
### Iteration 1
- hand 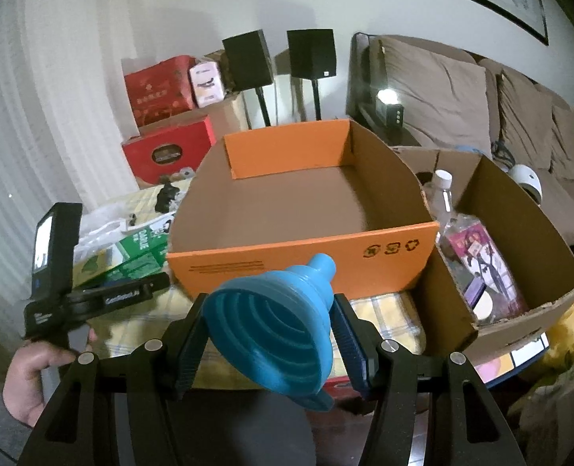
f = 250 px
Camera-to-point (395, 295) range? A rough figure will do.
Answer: 24 cm
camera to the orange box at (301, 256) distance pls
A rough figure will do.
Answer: 19 cm
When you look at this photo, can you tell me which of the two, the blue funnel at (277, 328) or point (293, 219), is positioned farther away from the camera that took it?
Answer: point (293, 219)

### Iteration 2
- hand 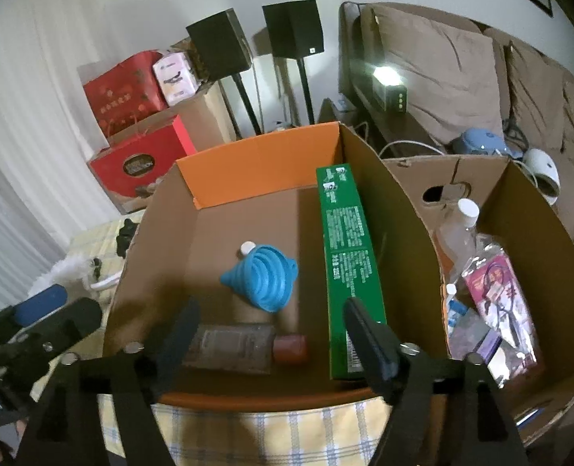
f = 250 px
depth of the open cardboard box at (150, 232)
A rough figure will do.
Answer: 24 cm
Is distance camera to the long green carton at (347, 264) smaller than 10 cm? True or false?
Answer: false
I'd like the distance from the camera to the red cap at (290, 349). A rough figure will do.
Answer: 18 cm

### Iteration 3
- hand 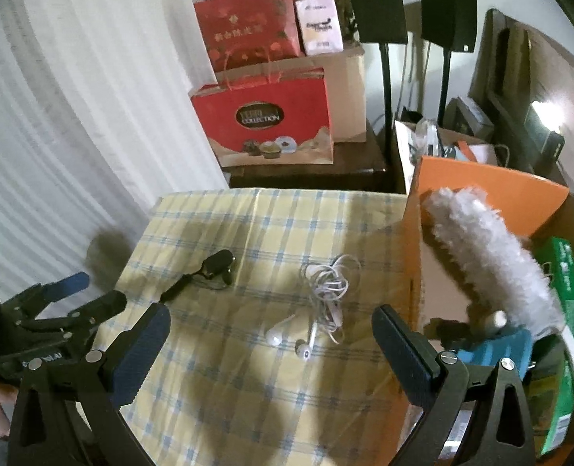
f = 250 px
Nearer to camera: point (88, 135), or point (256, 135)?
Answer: point (88, 135)
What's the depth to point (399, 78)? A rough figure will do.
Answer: 74 cm
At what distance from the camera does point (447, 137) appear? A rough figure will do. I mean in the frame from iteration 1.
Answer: 75 cm

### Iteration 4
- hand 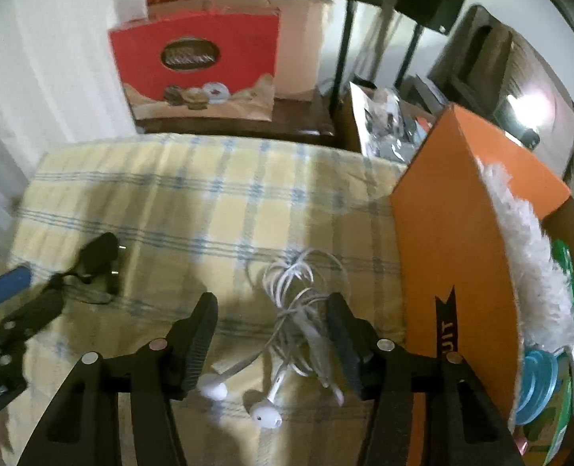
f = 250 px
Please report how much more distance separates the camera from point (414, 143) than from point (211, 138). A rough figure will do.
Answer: 26 cm
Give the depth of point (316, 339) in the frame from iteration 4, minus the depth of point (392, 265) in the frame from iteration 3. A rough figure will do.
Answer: -11 cm
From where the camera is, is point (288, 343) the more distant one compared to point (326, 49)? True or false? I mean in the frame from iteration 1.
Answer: false
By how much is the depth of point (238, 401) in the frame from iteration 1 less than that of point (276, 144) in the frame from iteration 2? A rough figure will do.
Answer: 11 cm
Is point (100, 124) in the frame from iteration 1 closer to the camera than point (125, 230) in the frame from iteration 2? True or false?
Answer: false
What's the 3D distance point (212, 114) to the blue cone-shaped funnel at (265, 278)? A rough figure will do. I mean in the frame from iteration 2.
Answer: 61 cm
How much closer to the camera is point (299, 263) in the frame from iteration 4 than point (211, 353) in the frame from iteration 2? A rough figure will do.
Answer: 4 cm
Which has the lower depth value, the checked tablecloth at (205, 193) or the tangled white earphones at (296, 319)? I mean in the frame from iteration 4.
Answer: the tangled white earphones
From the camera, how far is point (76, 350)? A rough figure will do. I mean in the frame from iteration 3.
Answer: 9 cm
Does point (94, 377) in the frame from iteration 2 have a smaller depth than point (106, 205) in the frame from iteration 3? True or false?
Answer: true
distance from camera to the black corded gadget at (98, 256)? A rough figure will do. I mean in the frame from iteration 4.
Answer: 12 cm
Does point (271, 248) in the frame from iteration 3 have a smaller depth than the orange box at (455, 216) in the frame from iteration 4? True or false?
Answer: false
